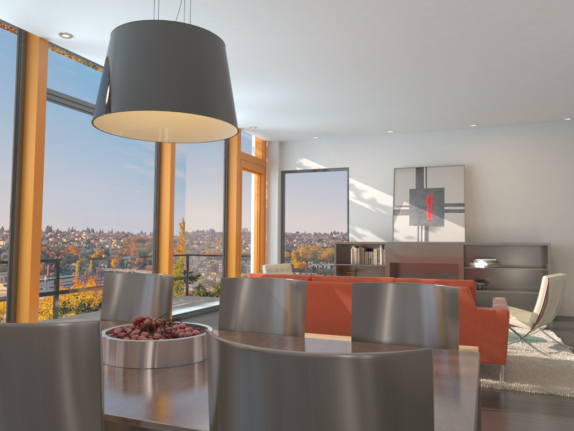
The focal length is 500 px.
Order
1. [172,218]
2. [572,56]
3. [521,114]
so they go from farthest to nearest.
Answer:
[521,114], [172,218], [572,56]

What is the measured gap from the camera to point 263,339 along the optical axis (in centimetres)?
227

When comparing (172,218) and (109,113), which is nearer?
(109,113)

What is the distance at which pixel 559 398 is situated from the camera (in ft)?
12.2

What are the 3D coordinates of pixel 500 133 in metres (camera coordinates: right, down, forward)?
(3.64, -1.32, 8.47)

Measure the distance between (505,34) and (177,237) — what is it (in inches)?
196

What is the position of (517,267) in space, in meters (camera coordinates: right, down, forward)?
(3.60, 0.89, 7.79)

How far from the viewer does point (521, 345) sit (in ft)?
17.7

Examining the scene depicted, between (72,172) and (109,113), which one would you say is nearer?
(109,113)

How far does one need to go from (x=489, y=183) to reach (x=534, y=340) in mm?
3471

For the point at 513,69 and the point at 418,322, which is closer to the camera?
the point at 418,322

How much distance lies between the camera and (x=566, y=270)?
314 inches

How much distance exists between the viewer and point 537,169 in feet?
27.0

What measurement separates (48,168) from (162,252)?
2.08 meters

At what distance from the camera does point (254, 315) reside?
2588mm

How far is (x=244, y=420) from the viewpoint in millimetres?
920

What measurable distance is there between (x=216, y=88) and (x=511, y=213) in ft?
25.1

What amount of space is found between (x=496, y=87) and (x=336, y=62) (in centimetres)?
232

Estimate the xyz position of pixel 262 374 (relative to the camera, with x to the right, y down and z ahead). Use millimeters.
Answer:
(-44, 290, 886)

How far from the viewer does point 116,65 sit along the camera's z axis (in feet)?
5.86

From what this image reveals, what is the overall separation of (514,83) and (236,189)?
4.63m

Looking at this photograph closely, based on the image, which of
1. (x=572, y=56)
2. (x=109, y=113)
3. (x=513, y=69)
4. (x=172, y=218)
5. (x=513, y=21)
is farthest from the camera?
(x=172, y=218)

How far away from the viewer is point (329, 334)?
4.48 m
